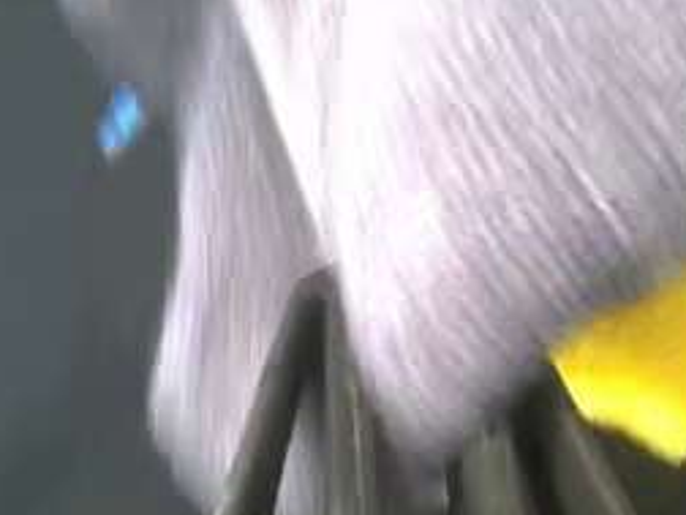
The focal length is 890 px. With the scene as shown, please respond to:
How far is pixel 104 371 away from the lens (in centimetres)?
31.8

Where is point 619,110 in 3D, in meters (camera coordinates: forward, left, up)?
(0.098, -0.030, 0.016)

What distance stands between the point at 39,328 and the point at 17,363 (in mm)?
18

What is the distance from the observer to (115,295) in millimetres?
325

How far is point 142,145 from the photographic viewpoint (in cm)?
33.5

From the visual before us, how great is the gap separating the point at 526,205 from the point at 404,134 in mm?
16

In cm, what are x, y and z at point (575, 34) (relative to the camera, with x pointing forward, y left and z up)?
(9.8, -2.5, 2.4)

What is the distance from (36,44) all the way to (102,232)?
0.356 feet

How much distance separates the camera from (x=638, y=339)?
177 mm

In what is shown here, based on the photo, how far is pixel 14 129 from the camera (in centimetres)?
38.7

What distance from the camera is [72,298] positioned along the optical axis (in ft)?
1.111

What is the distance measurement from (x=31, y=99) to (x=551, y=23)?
329 mm

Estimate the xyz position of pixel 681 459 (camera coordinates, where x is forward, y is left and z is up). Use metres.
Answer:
(0.199, -0.077, -0.046)

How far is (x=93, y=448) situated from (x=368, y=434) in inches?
9.31

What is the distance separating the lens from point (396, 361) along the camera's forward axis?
103 millimetres

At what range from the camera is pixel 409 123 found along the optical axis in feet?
0.341

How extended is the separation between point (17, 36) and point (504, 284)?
1.174 ft

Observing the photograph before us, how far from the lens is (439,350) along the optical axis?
10.1 cm
